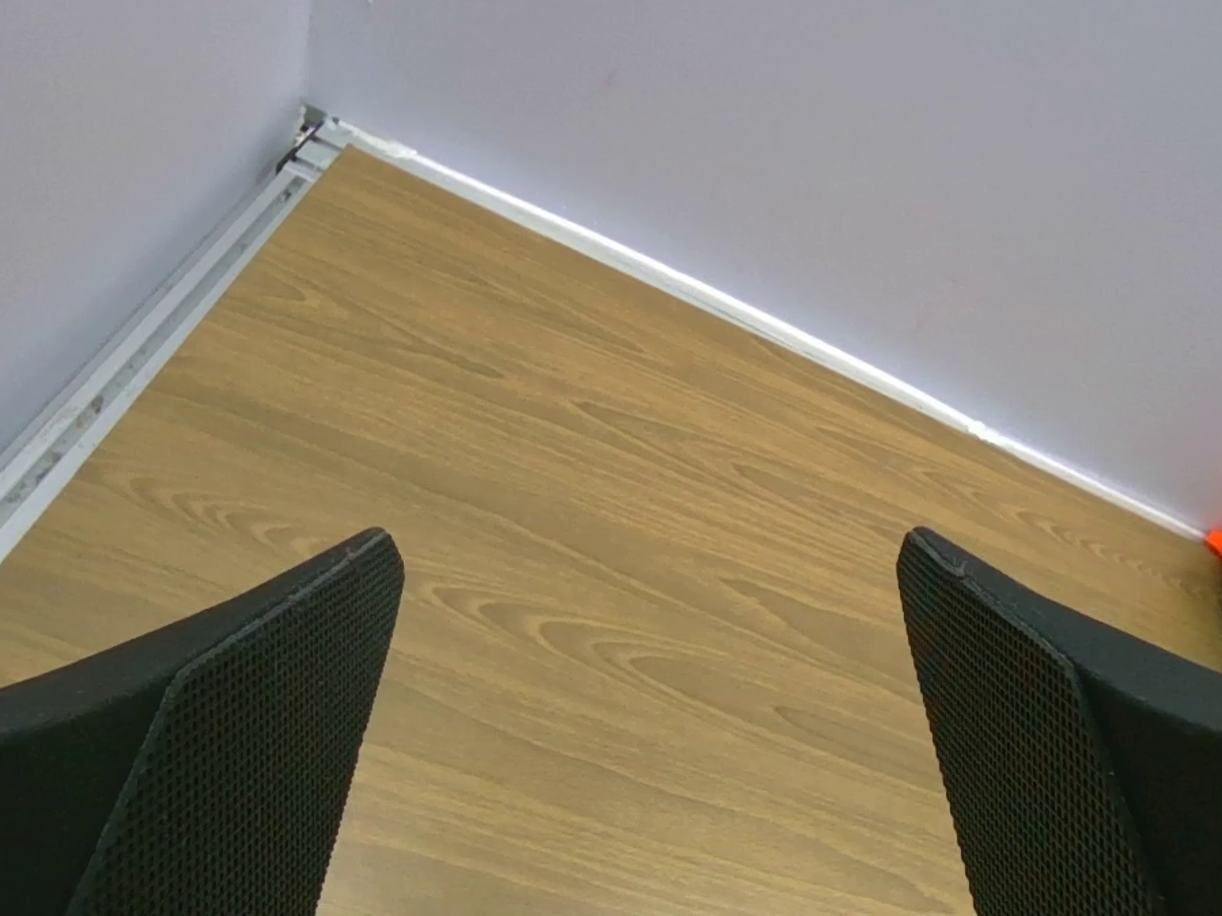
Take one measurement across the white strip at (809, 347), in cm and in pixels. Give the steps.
Actual span ≈ 81.3 cm
Endpoints: (328, 125), (1182, 519)
Apparent span = √((1182 - 328)² + (519 - 125)²) = 941 px
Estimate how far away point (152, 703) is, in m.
0.081
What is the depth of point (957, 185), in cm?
62.7
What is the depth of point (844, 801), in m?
0.524
